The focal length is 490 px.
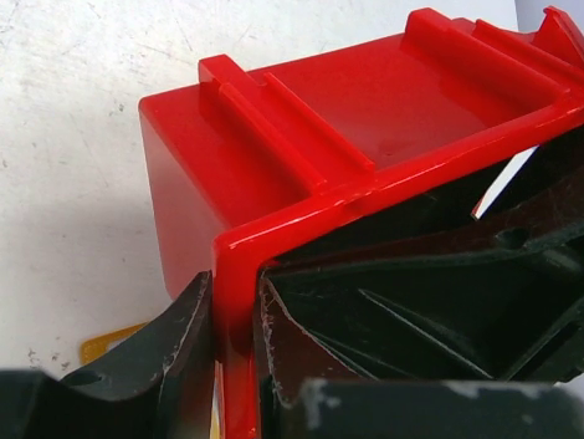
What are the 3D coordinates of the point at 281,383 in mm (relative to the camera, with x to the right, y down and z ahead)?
(-2, 24, 71)

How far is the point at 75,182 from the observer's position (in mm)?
267

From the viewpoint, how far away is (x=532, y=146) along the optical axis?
15.7 cm

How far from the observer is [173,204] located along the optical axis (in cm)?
15.8

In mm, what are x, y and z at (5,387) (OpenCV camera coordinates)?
(-20, 11, 31)

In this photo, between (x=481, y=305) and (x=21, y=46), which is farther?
(x=21, y=46)

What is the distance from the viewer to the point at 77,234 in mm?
262

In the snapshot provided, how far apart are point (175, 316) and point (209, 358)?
22mm

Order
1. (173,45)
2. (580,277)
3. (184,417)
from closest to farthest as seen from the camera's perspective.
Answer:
(184,417), (580,277), (173,45)

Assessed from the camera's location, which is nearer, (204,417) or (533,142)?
(204,417)

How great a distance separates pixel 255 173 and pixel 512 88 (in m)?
0.093

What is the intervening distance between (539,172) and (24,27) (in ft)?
0.871

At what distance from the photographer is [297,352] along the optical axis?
0.087m

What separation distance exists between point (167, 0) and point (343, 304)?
0.891 feet

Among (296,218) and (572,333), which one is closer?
(296,218)

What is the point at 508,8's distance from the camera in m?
0.773

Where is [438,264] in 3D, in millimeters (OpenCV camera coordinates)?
(42, 13, 145)

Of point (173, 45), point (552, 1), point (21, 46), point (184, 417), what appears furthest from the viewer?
point (552, 1)

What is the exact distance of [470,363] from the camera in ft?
0.519

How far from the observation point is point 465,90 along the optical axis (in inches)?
6.70

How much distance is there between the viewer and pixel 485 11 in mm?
707

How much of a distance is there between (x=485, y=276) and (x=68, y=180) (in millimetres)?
218

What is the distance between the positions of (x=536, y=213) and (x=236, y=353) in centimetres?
9.3
